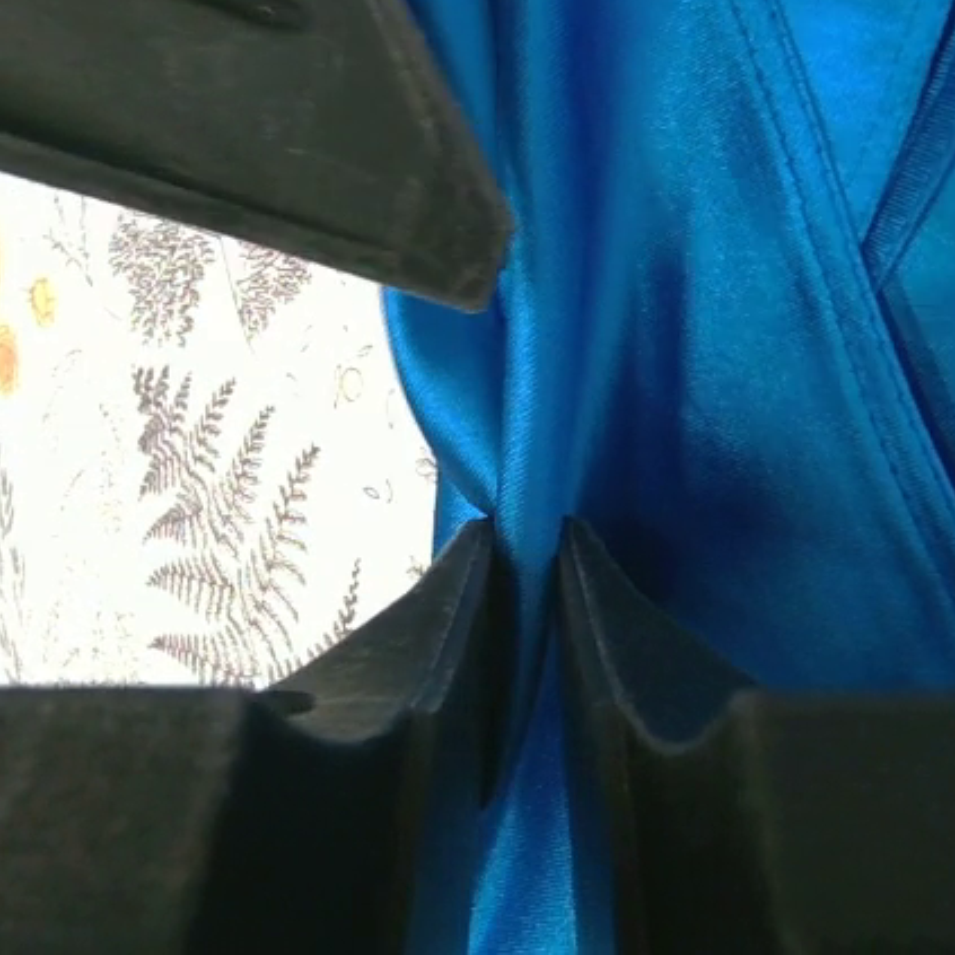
forward distance from the gripper tips along the gripper's axis to the cloth at <872, 333> (centimetres):
0.7
gripper lateral delta to the cloth at <872, 333> (centimetres):
right by 4.8
